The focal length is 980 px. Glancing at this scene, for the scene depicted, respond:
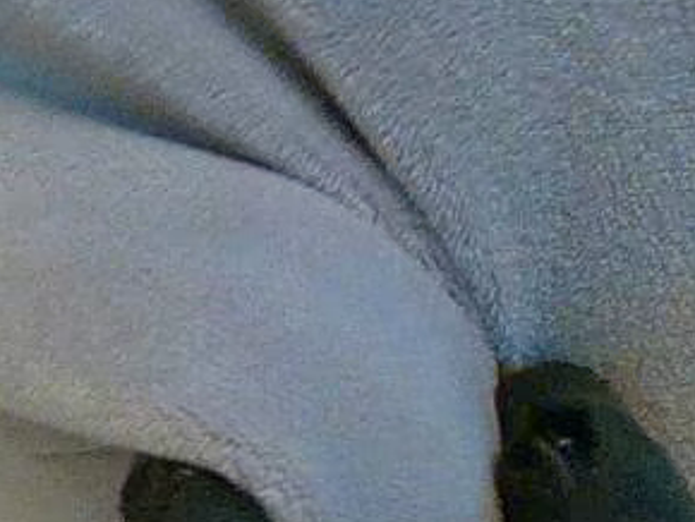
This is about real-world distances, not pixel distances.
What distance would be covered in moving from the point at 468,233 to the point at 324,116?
0.016 m

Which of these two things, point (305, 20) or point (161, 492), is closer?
point (161, 492)

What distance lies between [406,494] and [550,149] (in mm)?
36

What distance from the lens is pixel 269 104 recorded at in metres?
0.088

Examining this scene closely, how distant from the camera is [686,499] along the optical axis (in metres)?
0.070

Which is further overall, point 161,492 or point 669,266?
point 669,266

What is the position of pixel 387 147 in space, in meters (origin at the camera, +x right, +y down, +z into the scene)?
(0.003, -0.010, 0.088)

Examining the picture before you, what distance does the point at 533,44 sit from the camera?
3.40 inches

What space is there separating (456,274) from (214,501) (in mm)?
34

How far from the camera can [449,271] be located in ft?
0.290

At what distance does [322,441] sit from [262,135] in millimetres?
31

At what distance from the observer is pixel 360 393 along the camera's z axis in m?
0.071

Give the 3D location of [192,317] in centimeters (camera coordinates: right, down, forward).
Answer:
(-1.1, 0.4, 7.1)

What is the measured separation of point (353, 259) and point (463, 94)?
1.8cm

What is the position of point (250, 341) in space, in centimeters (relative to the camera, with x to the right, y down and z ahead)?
(-0.7, 0.6, 7.0)

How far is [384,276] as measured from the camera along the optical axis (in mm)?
82

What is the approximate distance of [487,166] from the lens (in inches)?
3.51

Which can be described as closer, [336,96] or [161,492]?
[161,492]

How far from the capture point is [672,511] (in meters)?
0.069

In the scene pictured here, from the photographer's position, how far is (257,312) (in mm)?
72

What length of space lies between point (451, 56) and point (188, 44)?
0.075 feet
